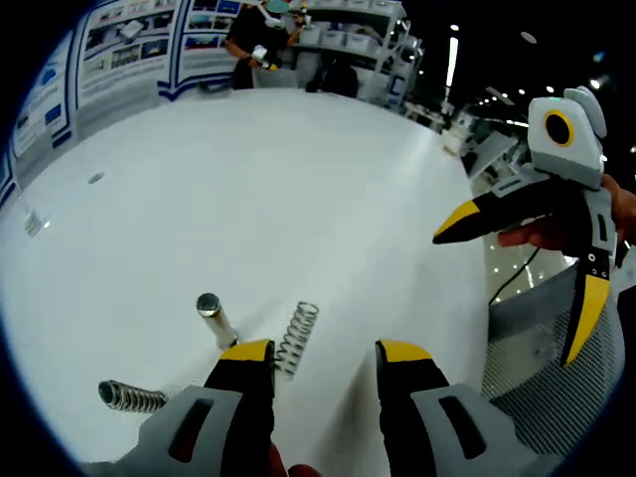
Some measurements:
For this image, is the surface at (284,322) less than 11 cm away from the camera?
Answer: no
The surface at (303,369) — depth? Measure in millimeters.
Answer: Somewhere near 120 mm.
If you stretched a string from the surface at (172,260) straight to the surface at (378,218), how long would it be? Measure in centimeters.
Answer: It comes to 22.8 cm.
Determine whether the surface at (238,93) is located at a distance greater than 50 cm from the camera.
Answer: yes
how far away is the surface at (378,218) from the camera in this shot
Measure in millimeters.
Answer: It's about 251 mm away.
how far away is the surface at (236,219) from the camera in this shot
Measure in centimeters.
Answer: Depth: 20.0 cm.
